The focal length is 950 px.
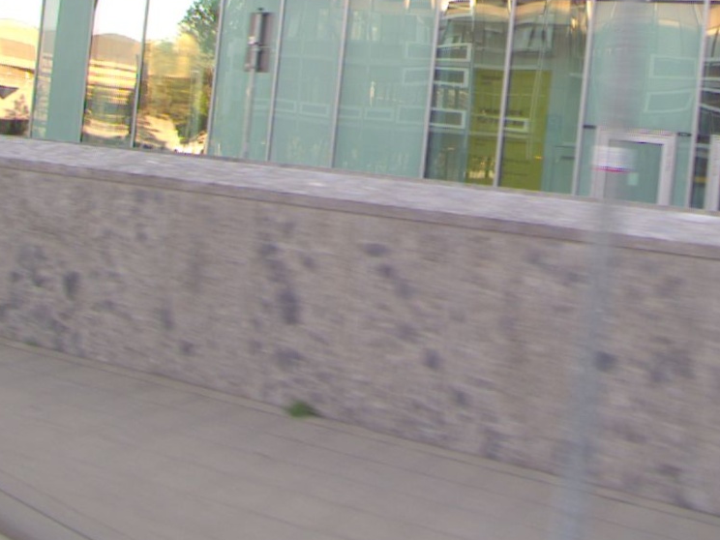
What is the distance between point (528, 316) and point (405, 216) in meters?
0.86

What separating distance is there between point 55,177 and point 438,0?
12634 millimetres

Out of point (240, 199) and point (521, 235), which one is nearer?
point (521, 235)

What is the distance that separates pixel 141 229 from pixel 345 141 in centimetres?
1307

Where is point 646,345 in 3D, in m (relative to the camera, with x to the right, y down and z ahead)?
(1.38, 0.35, 4.52)

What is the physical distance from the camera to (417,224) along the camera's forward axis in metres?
5.10

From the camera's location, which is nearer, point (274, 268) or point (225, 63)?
point (274, 268)

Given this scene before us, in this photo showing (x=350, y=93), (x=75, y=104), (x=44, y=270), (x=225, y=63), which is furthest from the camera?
(x=75, y=104)

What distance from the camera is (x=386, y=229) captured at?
518cm

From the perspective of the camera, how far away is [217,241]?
224 inches

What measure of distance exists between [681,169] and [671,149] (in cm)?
38

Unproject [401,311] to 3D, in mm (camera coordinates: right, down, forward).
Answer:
(227, 210, 5160)

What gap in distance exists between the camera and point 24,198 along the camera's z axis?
6.43 metres

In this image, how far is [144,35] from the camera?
21048 mm

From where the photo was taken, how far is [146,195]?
5957 mm

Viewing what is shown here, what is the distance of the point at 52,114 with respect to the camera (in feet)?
73.5

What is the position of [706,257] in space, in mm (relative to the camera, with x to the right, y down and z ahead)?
(1633, -50, 4360)

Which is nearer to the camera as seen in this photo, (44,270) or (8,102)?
(44,270)

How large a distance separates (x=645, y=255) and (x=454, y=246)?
3.28 feet

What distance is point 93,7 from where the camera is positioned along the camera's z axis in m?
21.7

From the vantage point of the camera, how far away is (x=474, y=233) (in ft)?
16.2

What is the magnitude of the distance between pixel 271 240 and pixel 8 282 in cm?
203

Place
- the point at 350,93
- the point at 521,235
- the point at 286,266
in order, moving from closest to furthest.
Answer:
the point at 521,235, the point at 286,266, the point at 350,93
